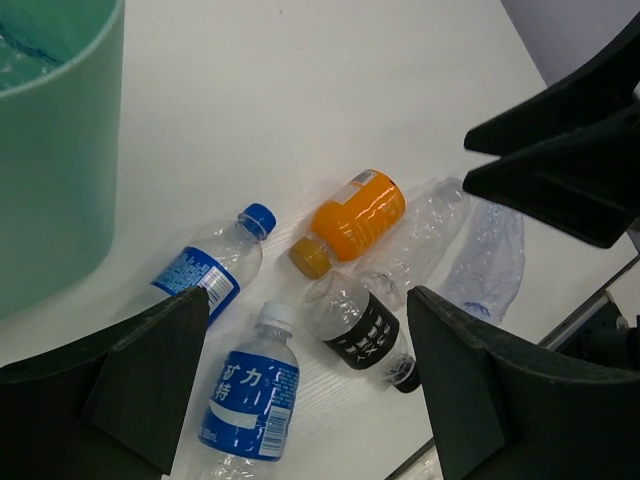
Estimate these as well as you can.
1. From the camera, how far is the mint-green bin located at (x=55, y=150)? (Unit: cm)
Around 12.7 cm
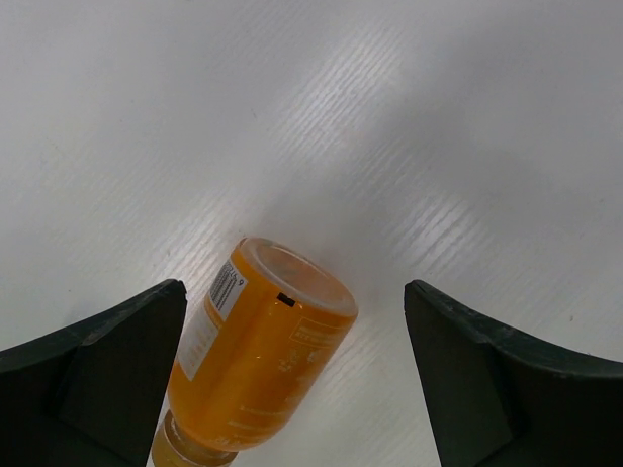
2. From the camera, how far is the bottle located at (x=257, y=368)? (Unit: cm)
Around 13.8 cm
